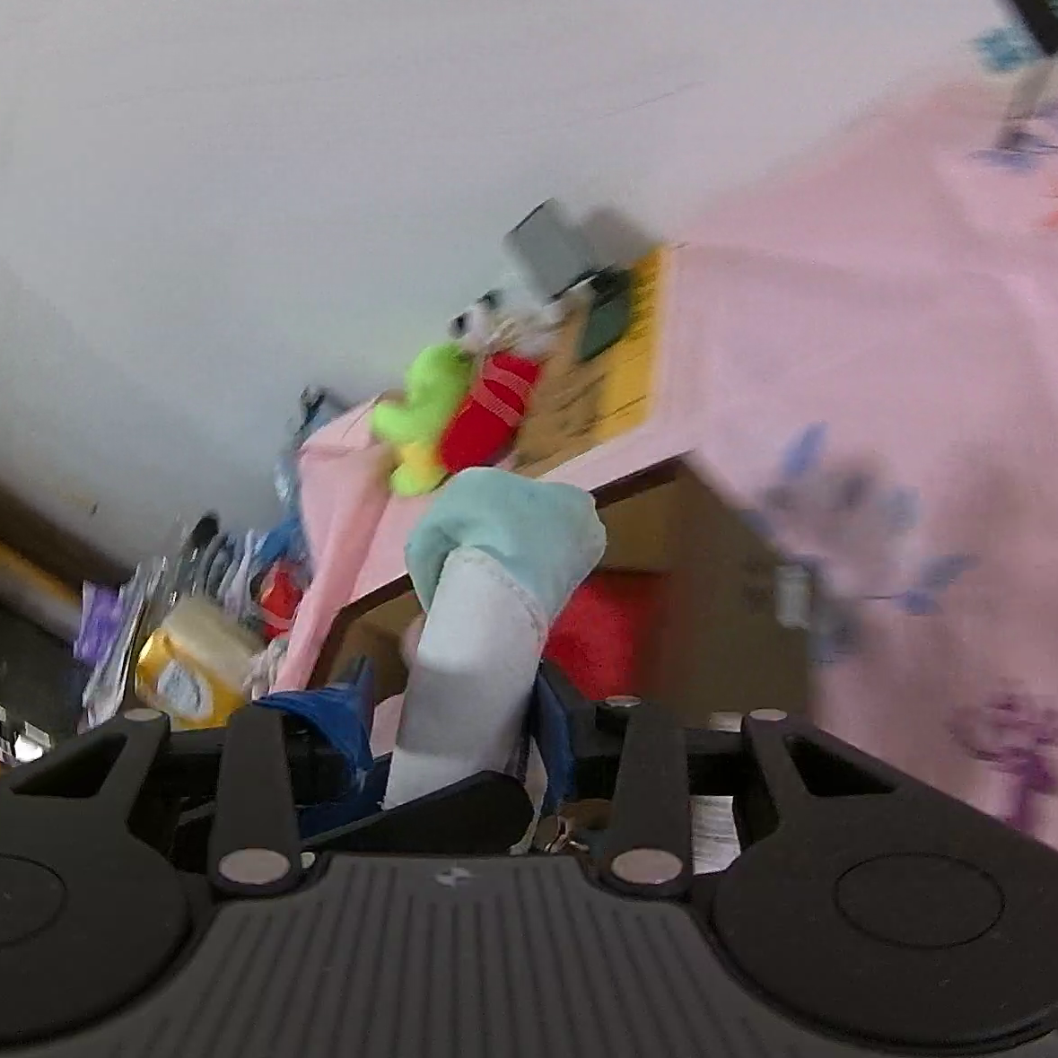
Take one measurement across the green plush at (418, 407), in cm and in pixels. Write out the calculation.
Real size ≈ 18.5 cm
Edges: (396, 494), (435, 345)
Size in the image = √((435 - 396)² + (494 - 345)²) = 154 px
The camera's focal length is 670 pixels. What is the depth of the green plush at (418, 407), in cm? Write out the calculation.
Depth = focal length · real size / size in the image = 670 · 18.5 / 154 = 80.5 cm
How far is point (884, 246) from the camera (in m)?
0.347
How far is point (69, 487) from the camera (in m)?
1.553
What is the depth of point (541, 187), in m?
0.602
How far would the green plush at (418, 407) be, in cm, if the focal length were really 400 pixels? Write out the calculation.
Depth = focal length · real size / size in the image = 400 · 18.5 / 154 = 48.1 cm
